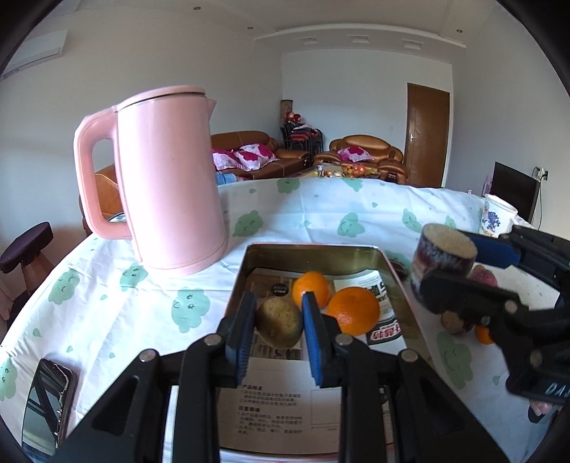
The distance separating the tin at (x=314, y=250) and the brown kiwi at (x=280, y=322) is roughly 14.0 cm.
The distance separating the surface at (x=141, y=207) and the surface at (x=428, y=86) is roughly 478.5 cm.
The distance separating the surface at (x=338, y=256) and the surface at (x=438, y=135) is roughly 452.2 cm.
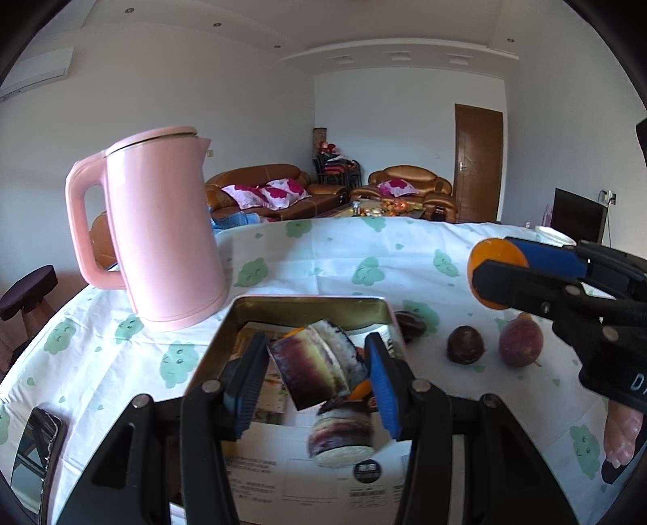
The distance separating the orange at (x=497, y=250) and the surface at (x=398, y=92) is roughly 467.4 cm.
The distance separating the surface at (x=248, y=203) and the surface at (x=437, y=94) is roughly 367.8 cm.
The distance separating the open pink tin box at (x=307, y=311) and the pink kettle at (x=161, y=234) is roughly 17.6 cm.
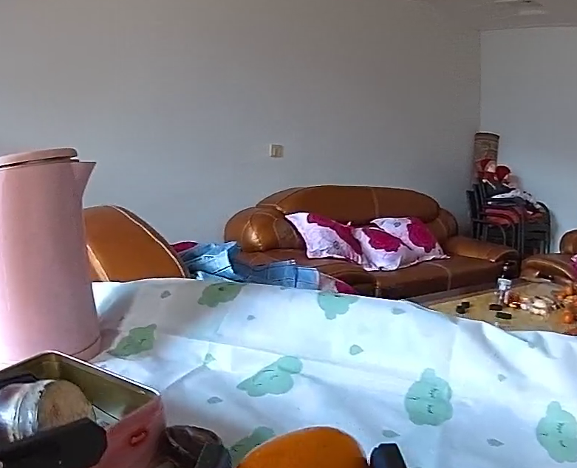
The distance separating the surface at (x=273, y=61) and the pink tin at (x=137, y=422) is roughly 311.5 cm.
The distance separating the surface at (x=341, y=212) and the surface at (x=145, y=348) is roughly 270.9 cm.
The distance separating the surface at (x=220, y=221) and the surface at (x=326, y=147) is roughly 101.5 cm.
